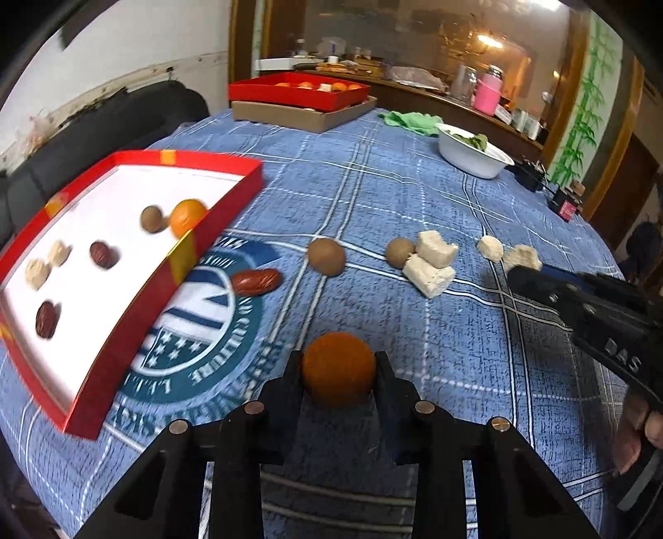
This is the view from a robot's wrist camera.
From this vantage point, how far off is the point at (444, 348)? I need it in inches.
~5.6 in

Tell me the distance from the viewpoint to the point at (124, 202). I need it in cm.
~19.0 cm

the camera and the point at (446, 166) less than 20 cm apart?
no

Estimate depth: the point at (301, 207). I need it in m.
~0.214 m

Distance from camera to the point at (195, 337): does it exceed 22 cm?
no

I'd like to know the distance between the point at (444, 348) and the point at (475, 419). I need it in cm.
~4.8 cm

